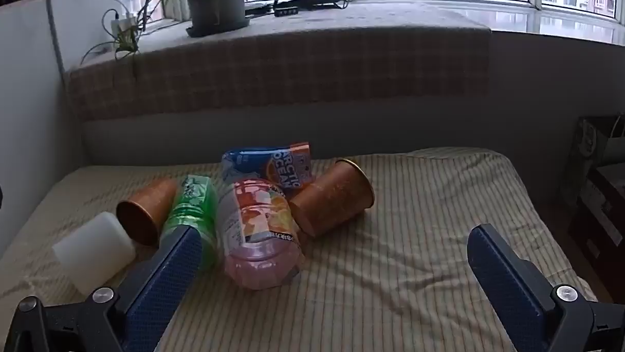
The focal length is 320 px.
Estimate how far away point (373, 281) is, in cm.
29.6
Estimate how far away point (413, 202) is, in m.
0.40
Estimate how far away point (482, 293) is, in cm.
26.3
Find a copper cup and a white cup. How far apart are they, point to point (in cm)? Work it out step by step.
Copper cup: pixel (339, 193), depth ≈ 34.9 cm
White cup: pixel (99, 248), depth ≈ 26.8 cm
Gap across the image ≈ 27.8 cm
Depth gap = 34.9 - 26.8 = 8.1 cm
Straight-line distance = √(gap across the image² + depth gap²) = √(27.8² + 8.1²) = 29.0 cm
